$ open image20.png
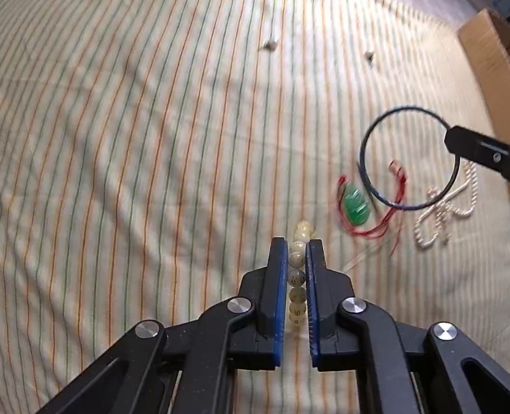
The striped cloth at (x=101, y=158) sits 15.8 cm from the camera.
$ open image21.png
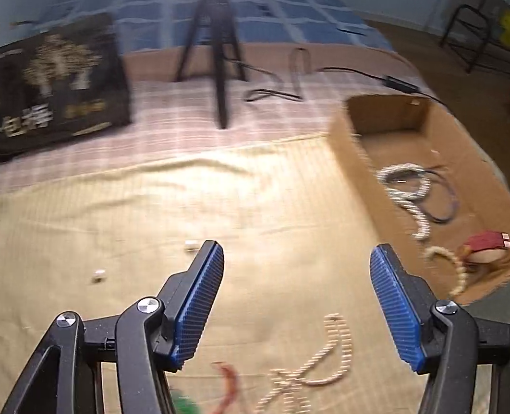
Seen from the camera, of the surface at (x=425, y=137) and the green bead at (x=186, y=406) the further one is the surface at (x=425, y=137).
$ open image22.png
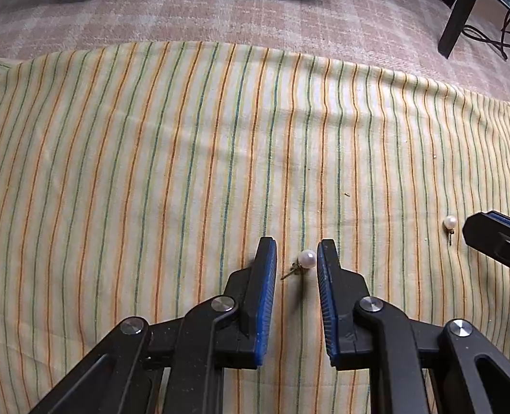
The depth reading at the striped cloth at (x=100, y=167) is 12.8 cm.
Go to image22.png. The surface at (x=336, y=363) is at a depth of 6.8 cm.
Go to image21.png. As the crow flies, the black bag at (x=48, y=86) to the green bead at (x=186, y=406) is 35.3 cm.
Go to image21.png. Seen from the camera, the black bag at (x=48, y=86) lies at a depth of 26.4 cm.
